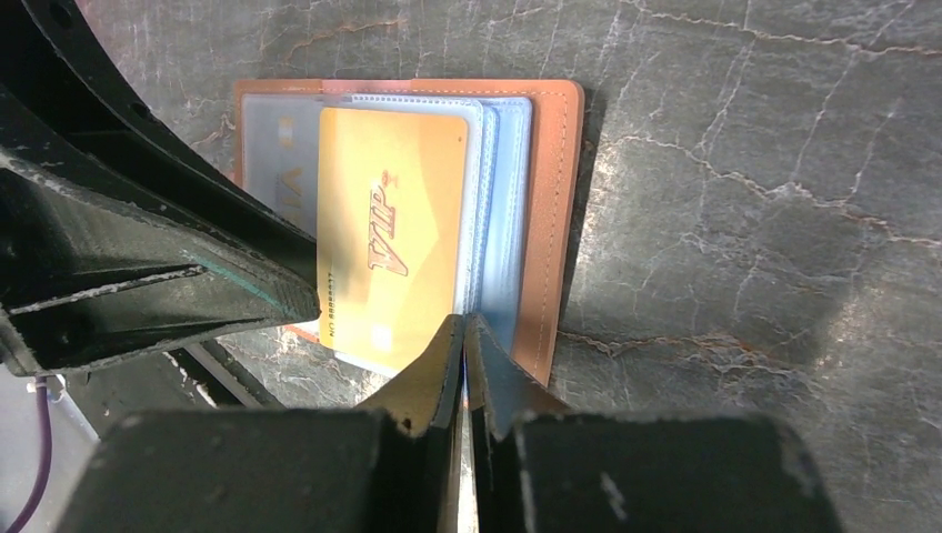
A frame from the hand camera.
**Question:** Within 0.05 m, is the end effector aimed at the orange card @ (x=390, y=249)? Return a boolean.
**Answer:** True

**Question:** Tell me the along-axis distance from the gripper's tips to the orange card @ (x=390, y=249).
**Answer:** 0.023 m

